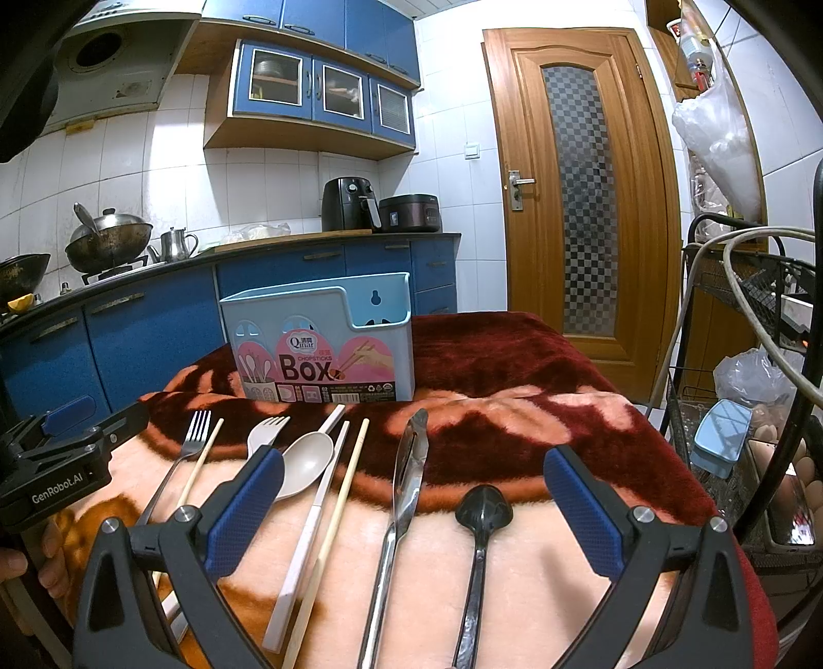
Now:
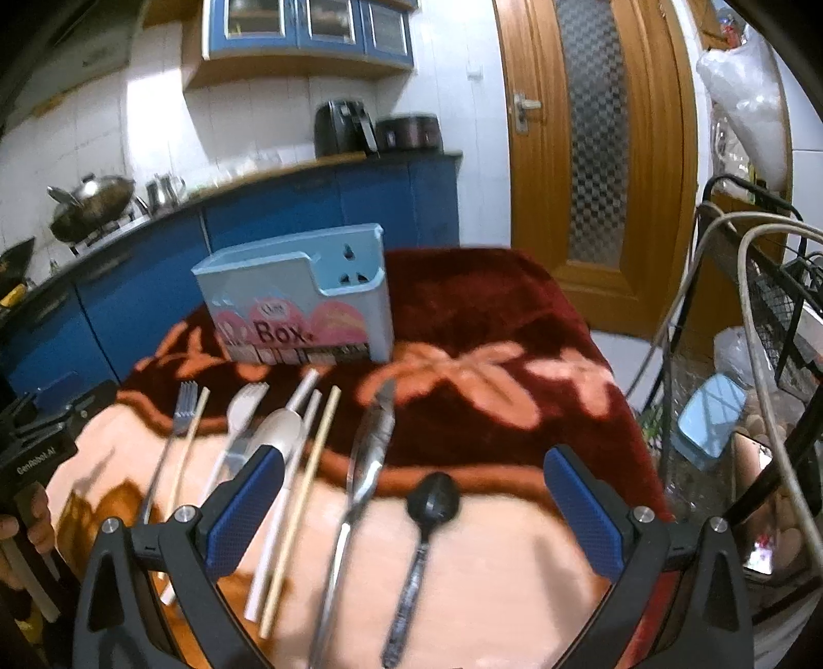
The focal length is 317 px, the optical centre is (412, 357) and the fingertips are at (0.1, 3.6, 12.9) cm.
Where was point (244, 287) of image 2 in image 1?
[273, 318]
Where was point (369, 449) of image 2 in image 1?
[408, 468]
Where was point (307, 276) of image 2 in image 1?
[341, 308]
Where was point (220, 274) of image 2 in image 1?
[248, 303]
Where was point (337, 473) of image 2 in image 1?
[373, 494]
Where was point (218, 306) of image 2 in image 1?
[242, 337]
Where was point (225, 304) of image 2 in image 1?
[249, 335]
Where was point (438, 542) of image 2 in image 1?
[495, 548]
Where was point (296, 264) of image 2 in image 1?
[330, 295]
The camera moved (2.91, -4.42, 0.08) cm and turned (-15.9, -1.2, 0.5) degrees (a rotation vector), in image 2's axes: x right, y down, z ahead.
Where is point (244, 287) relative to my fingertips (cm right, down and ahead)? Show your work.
Match in image 1: (273, 318)
Lens distortion: too large to triangulate
Estimated depth ≈ 25.1 cm
Right of the camera ≈ -15.1 cm
Down from the camera ≈ -6.2 cm
Offset = (right, down, depth) − fingertips = (-15.1, -6.2, 25.1) − (0.1, 3.6, 12.9) = (-15.2, -9.8, 12.2) cm
Between the fingers? no
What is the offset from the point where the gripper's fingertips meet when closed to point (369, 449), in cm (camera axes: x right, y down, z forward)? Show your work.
Match in image 1: (408, 468)
Lens distortion: small
Without the rotation = (408, 468) rotated by (15.9, 1.2, -0.5) degrees = (415, 376)
Parallax in y = 376 − 449 = -73 px
Pixels from centre = 376 − 357 = 19 px
Depth = (focal length × move down − pixels from centre × move ahead) / parallax = (317 × (-4.42) − 19 × 0.08) / (-73) = (-1401.14 − 1.52) / (-73) = -1402.66 / (-73) = 19.2 cm
Right of the camera ≈ -2.7 cm
Down from the camera ≈ 5.8 cm
Offset = (right, down, depth) − fingertips = (-2.7, 5.8, 19.2) − (0.1, 3.6, 12.9) = (-2.8, 2.2, 6.3) cm
Between the fingers? no
